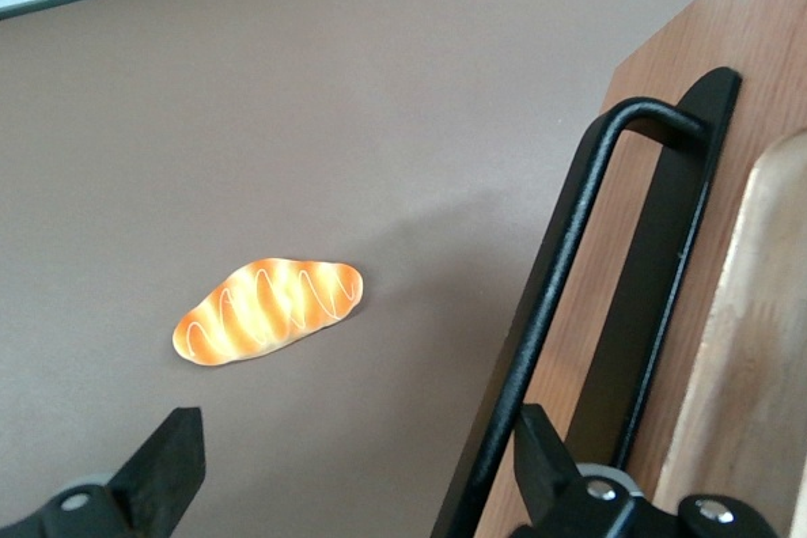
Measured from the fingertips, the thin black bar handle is 69 mm away.
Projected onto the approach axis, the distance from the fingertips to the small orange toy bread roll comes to 187 mm.
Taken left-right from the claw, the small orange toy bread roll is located 71 mm to the left.
